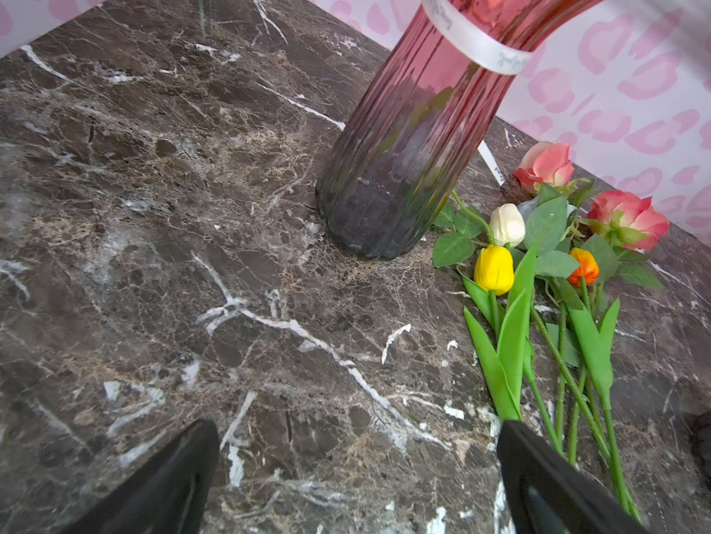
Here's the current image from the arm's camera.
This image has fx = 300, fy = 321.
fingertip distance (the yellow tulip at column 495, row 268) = 0.23 m
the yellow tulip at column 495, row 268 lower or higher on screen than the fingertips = higher
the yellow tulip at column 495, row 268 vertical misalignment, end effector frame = 0.04 m down
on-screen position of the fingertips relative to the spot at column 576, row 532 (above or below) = above
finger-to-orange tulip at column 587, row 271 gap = 0.34 m
